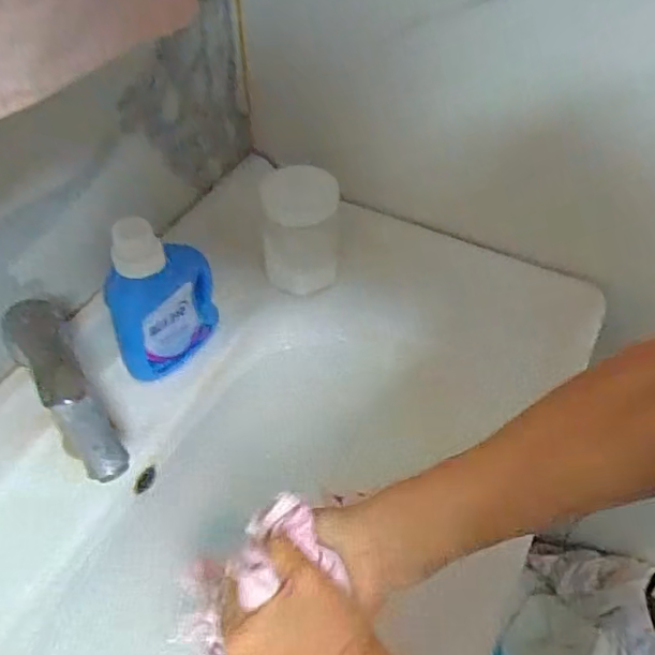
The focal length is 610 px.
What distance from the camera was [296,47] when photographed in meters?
0.72

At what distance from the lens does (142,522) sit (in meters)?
0.61

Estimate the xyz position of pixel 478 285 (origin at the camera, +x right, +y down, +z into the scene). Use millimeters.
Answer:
(179, -50, 722)

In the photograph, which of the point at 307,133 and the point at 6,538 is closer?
the point at 6,538

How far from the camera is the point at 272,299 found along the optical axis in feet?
2.38

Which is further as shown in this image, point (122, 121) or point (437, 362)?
point (437, 362)

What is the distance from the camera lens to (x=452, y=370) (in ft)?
2.35

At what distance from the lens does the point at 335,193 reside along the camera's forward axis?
0.68 m

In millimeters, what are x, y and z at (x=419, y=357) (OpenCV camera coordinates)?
(108, 35, 717)

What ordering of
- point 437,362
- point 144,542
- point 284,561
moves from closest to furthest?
point 284,561 < point 144,542 < point 437,362

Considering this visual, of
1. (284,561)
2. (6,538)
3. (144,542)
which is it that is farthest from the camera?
(144,542)

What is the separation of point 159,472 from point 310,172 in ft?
1.21

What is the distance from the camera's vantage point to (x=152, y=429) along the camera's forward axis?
647mm

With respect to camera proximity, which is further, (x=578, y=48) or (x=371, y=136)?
(x=371, y=136)

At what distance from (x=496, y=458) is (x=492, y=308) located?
1.133ft

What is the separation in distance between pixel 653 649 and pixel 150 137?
3.577 ft

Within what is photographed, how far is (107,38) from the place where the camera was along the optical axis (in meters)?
0.33

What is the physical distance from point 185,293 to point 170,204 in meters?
0.17

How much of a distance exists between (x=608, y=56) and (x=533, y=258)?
0.23 metres

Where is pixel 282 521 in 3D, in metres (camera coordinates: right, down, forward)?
(-0.031, 0.135, 0.428)

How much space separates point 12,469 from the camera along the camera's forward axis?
22.23 inches

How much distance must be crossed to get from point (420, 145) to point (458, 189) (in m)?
0.07

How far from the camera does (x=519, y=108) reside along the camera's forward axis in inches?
24.66
